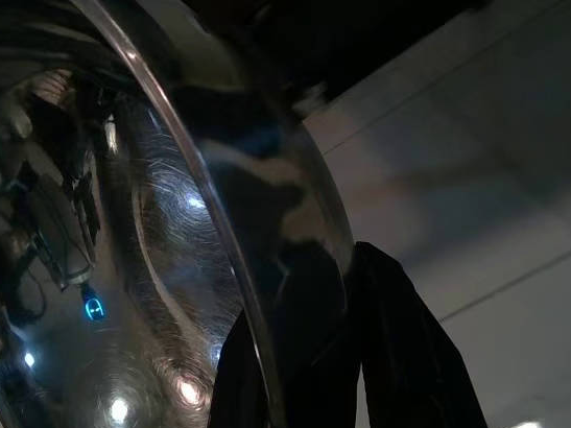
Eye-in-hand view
Say whether the point at (546,75) sits closer to the lens than the point at (7,378) does.
A) Yes
B) No
B

What's the depth to the point at (179,109)?
A) 0.06 m
B) 0.03 m
C) 0.01 m
D) 0.02 m
A

Please identify which of the point at (190,359) and the point at (516,116) is nearest the camera.
A) the point at (516,116)
B) the point at (190,359)
B

What distance is there between the point at (7,378) and the point at (516,116)?
A) 0.47 m
B) 0.99 m
B

Depth-wise, which is further back, the point at (528,165) or the point at (79,327)?
A) the point at (528,165)
B) the point at (79,327)
A

How much distance lies between the point at (190,359) and the point at (546,75), point to point?
A) 0.11 m
B) 1.03 m
C) 0.23 m
D) 0.49 m
B

